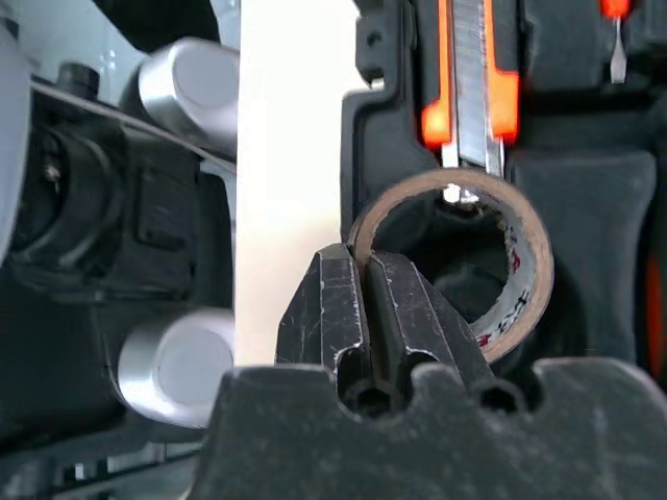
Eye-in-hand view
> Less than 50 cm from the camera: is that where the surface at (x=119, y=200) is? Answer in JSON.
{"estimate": true}
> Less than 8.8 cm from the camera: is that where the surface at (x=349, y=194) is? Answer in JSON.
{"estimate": false}
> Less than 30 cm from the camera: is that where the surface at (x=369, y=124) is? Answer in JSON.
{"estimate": true}
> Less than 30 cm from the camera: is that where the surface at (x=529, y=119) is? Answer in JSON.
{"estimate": true}
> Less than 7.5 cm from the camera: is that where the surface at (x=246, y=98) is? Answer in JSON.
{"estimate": false}
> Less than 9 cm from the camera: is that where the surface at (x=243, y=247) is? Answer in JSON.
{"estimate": false}
